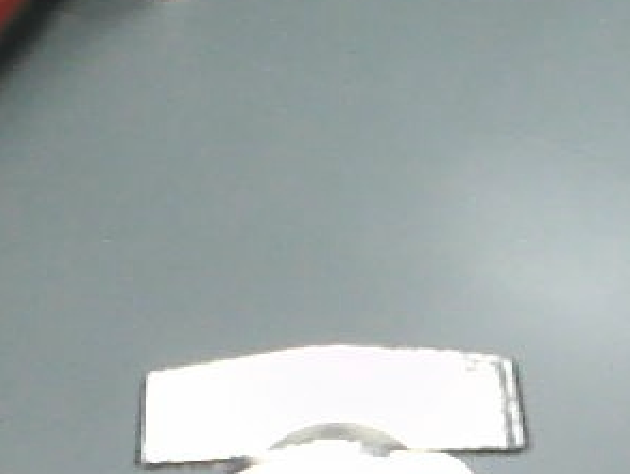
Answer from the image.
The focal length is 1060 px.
sensor-to-surface at column 298, row 260 distance: 4.4 ft.
closest between the surface at column 459, row 404 and the surface at column 418, row 69: The surface at column 459, row 404.
estimated 3D distance, the surface at column 71, row 387 to the floor at pixel column 616, row 155: 2.5 ft.
